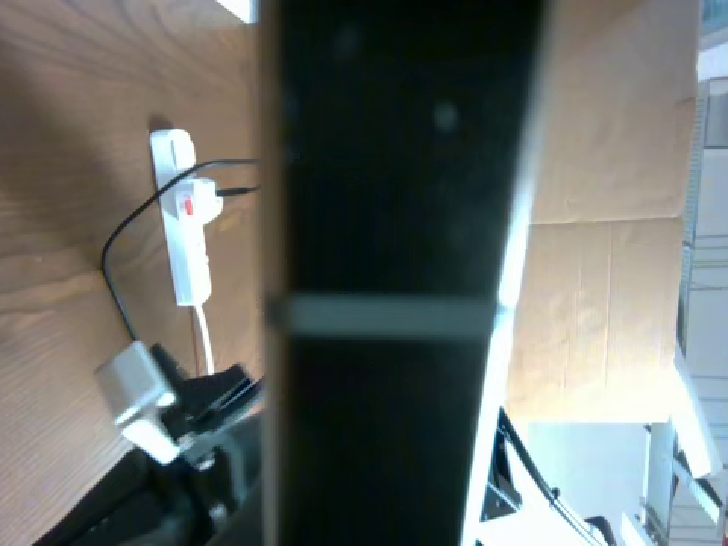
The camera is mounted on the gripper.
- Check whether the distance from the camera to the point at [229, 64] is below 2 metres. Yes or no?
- Yes.
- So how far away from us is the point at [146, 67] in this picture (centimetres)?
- Approximately 53.3 centimetres.
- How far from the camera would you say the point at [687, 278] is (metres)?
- Approximately 3.088 metres.
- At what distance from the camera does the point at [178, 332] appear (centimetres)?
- Approximately 58.3 centimetres.
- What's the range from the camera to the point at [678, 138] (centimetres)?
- Approximately 86.4 centimetres.
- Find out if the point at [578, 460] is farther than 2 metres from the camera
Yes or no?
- Yes.
